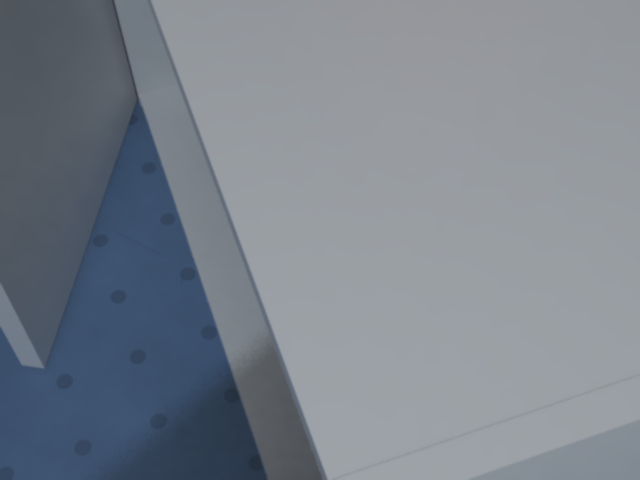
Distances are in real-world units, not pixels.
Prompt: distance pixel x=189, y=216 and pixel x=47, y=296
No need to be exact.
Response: 105 millimetres

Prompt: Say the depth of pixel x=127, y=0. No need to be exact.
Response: 691 millimetres

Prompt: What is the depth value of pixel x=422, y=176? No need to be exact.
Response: 364 millimetres

